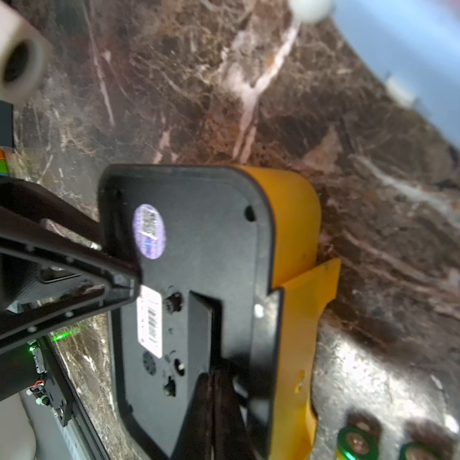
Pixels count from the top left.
Relative to my fingertips, how far to the side is the green-and-gold cylindrical battery @ (355, 444)?
Answer:
Right by 0.055 m.
Tell me whether the purple sticker is left or right of the end effector.
Answer:
Left.
Along the gripper's forward direction, how far do the fingertips have left to the purple sticker?
Answer:
0.041 m.
